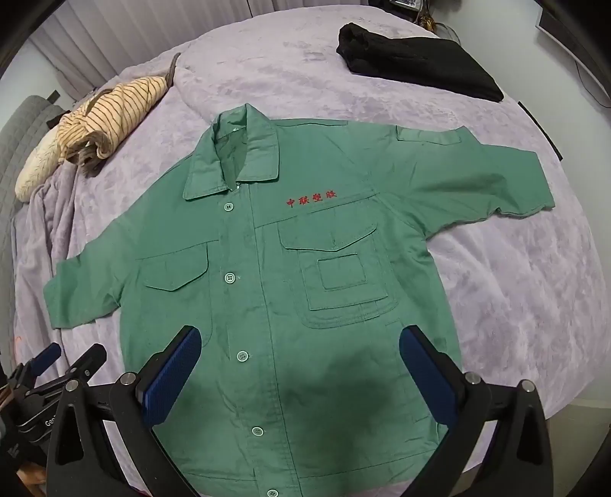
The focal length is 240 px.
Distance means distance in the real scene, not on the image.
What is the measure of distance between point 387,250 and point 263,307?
0.176m

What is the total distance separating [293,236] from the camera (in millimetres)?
314

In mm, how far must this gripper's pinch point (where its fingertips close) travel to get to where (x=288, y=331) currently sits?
158

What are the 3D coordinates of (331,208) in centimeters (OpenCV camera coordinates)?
(4.4, -7.2, 31.6)

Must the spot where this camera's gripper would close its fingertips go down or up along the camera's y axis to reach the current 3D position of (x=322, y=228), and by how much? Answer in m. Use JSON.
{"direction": "up", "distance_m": 0.080}

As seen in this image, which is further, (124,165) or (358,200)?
(124,165)

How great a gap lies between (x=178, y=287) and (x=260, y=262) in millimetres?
134

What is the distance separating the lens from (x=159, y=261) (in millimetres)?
337

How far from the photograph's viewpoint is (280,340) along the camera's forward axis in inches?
10.89

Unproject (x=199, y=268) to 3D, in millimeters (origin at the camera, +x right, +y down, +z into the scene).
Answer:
(-146, 10, 322)

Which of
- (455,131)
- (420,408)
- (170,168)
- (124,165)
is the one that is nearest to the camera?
(420,408)

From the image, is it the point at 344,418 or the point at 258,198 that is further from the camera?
the point at 258,198

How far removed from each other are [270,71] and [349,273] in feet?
1.728

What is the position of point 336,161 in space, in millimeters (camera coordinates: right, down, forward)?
(56, -150, 331)

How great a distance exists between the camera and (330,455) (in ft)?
0.709

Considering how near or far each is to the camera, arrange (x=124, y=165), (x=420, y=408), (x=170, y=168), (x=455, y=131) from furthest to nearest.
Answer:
(x=124, y=165) → (x=170, y=168) → (x=455, y=131) → (x=420, y=408)

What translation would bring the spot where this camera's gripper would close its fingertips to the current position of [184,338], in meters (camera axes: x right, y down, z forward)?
(-0.055, 0.000, -0.032)

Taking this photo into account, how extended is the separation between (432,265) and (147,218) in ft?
1.513

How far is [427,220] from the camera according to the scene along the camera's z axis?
11.14 inches

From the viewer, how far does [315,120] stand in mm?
351

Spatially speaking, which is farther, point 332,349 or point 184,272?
point 184,272

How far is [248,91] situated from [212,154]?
0.221 meters

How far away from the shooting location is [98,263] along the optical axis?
0.368m

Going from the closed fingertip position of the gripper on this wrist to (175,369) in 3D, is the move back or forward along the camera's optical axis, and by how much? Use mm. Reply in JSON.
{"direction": "back", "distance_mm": 46}

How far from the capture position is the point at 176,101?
0.487 m

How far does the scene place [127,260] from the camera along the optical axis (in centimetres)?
34.6

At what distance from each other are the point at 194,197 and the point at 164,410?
1.144 ft
